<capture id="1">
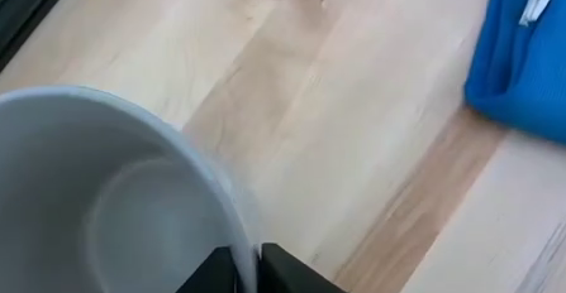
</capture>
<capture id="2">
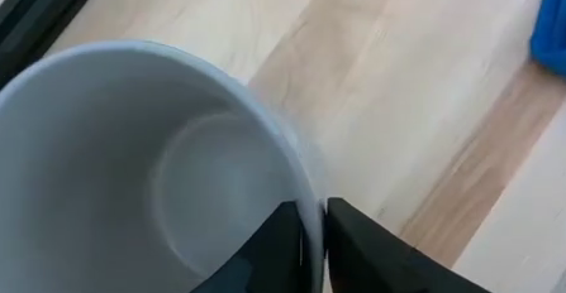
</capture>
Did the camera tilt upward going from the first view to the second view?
No

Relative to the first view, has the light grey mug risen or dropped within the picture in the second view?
Risen

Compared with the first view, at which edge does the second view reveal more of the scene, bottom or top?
Bottom

